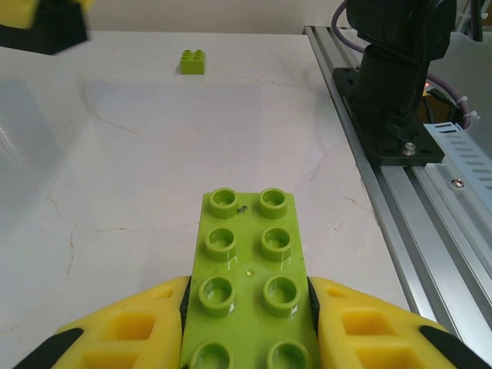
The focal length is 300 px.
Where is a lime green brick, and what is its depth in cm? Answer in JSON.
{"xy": [250, 319], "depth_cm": 7.2}
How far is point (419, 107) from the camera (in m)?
0.357
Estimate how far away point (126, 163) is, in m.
0.278
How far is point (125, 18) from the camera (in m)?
0.564
